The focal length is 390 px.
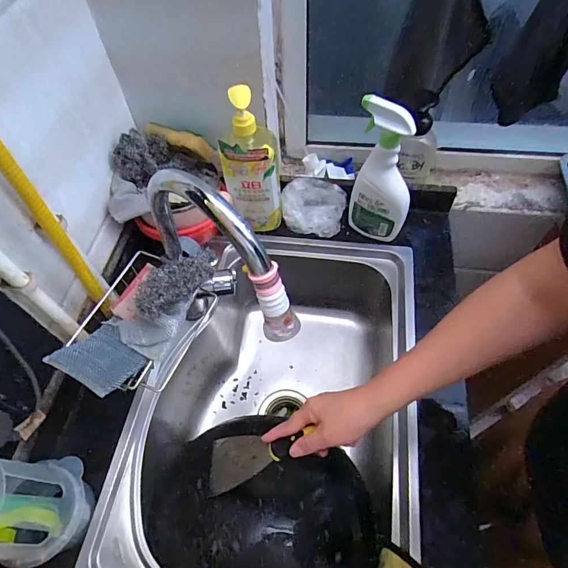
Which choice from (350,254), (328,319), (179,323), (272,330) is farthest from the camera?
(328,319)

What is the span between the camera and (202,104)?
2.195ft

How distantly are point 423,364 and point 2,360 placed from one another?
49.5 cm

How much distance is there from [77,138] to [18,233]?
191mm

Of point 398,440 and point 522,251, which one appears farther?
point 522,251

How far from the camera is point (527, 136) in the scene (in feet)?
2.938

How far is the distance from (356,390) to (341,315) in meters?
0.398

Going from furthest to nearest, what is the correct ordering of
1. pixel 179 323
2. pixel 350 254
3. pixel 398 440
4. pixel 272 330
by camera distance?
pixel 350 254 → pixel 398 440 → pixel 179 323 → pixel 272 330

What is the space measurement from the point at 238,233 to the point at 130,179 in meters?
0.403

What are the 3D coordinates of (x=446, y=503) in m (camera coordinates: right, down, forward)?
(0.207, 0.281, 0.499)

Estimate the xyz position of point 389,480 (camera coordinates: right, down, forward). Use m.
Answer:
(0.143, 0.267, 0.528)

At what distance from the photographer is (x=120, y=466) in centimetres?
55.4

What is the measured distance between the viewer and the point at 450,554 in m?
0.469

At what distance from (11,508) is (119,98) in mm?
601

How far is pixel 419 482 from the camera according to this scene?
0.515m

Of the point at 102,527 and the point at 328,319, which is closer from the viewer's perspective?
the point at 102,527

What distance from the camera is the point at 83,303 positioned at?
61.7 centimetres

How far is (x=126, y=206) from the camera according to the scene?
64.0 cm

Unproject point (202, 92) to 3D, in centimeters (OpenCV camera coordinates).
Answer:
(-13.6, -31.5, 65.1)

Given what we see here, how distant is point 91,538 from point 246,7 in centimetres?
75.7

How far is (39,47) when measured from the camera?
499mm

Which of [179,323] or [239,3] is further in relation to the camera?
[239,3]

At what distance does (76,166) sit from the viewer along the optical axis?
0.589m
